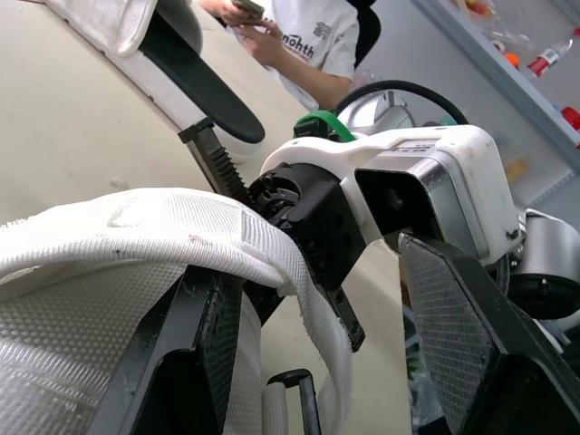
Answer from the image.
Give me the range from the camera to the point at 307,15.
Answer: roughly 98.5 centimeters
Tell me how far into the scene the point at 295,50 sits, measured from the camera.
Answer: roughly 98.9 centimeters
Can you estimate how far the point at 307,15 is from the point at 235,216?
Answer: roughly 105.8 centimeters
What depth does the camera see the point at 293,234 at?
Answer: roughly 13.2 centimeters
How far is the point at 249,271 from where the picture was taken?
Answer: roughly 8.0 centimeters
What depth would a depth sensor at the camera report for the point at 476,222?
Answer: roughly 10.6 centimeters
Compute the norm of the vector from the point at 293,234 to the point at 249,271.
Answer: roughly 5.4 centimeters
